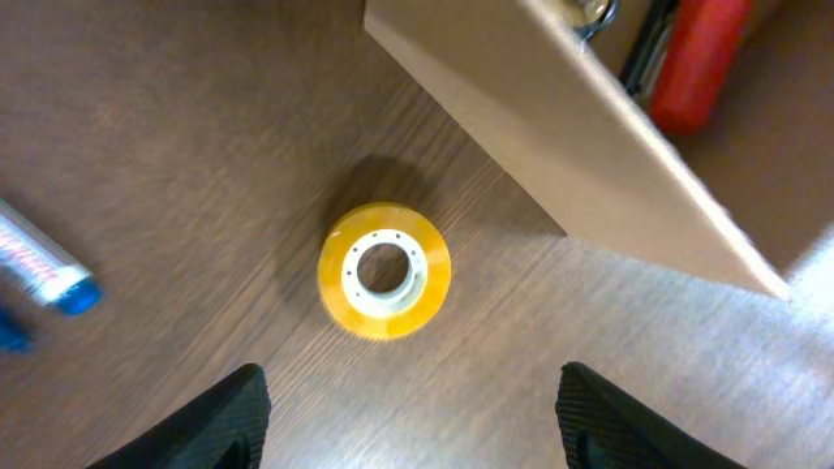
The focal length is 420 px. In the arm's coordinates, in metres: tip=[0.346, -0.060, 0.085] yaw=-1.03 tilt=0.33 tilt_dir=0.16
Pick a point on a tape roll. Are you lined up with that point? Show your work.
Tape roll: at (386, 314)
Spot straight below the gripper: (387, 277)
Gap right in the image ≈ -0.002 m
Gap up in the image ≈ -0.011 m
Image right, in the arm's axes = (cos(yaw), sin(yaw)) = (cos(-1.03), sin(-1.03)) = (0.515, -0.857)
Image up, in the arm's axes = (-sin(yaw), cos(yaw)) = (0.857, 0.515)
Move = gap right * image right + gap up * image up = -0.002 * (0.515, -0.857) + (-0.011) * (0.857, 0.515) = (-0.010, -0.004) m
New position = tip + move = (0.346, -0.060) + (-0.010, -0.004) = (0.336, -0.064) m
Length of the move = sqrt((-0.010)^2 + (-0.004)^2) = 0.011 m
Lined up (within 0.02 m)? 0.011 < 0.02, so yes
